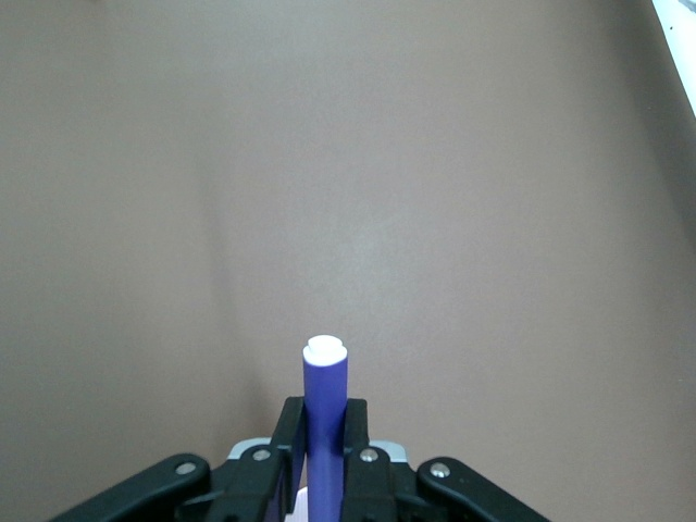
- Measure point (651,26) to point (25,289), straight line.
Options: 66.9cm | 42.9cm | 104.3cm | 162.7cm
- 66.9cm
- Is distance camera to point (394,251) smaller than 27cm?
Options: No | Yes
- No
- What is the true 3D distance from point (372,121) to point (394,251)?
Options: 6.3cm | 12.9cm
- 12.9cm
- Estimate the camera's range to point (25,289).
Options: 64.3cm | 34.0cm | 17.9cm
- 34.0cm
